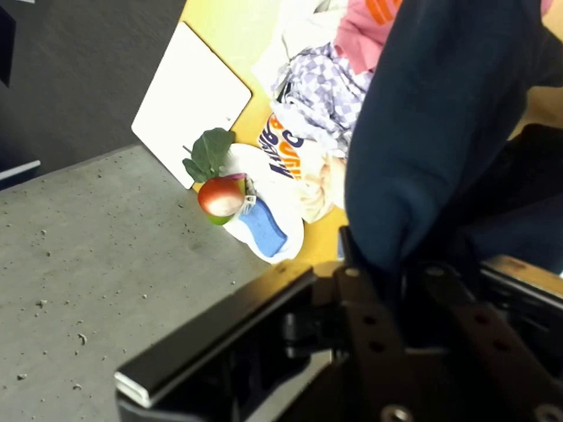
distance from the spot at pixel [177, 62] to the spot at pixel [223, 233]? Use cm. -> 36.9 cm.
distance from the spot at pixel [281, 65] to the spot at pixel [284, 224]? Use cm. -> 32.1 cm.
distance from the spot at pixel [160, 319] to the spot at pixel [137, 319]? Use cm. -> 4.0 cm.
